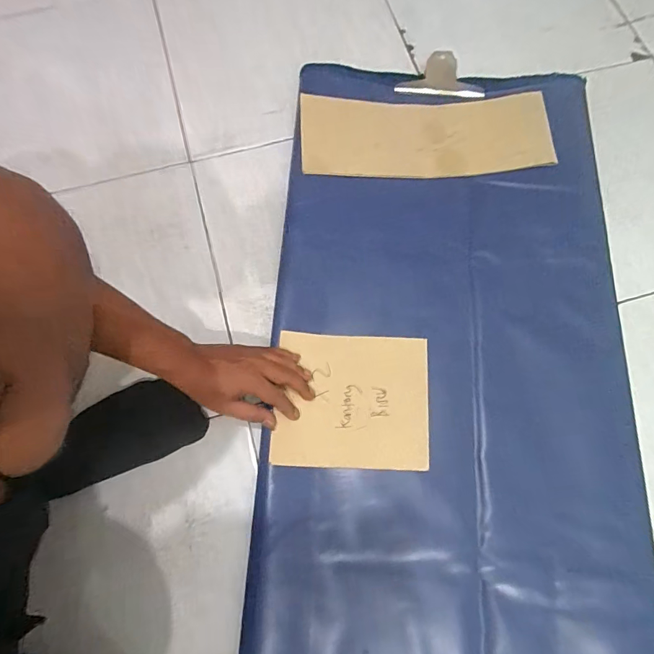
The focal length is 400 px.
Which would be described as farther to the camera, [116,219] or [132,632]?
[116,219]

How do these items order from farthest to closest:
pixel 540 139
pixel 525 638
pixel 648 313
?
pixel 540 139, pixel 648 313, pixel 525 638

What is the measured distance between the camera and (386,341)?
0.533 m

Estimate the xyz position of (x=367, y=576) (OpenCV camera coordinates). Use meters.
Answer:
(0.046, 0.281, 0.429)

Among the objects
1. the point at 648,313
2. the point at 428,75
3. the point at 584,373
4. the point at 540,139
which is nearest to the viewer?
the point at 584,373

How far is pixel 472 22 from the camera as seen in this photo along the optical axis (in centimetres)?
84.9

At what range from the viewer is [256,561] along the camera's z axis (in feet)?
1.420

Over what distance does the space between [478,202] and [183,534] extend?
1.925 ft

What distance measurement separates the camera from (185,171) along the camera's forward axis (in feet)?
2.172

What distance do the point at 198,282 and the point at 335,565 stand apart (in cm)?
41.3

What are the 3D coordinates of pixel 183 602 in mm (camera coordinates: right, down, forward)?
(-163, 315, 441)

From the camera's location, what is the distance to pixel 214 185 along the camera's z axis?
0.651 meters

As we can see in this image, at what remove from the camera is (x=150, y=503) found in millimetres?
471

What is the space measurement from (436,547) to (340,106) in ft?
2.083

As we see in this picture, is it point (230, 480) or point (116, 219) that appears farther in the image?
point (116, 219)

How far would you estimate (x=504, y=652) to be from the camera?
395mm

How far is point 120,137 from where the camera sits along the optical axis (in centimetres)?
68.5

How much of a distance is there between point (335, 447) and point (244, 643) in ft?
0.730

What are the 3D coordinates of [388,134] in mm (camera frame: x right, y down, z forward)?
(95, -287, 636)

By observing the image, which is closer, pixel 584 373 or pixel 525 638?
pixel 525 638

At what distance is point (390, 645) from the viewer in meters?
0.405

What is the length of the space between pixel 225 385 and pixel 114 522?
0.212 metres

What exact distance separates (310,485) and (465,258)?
1.185 feet
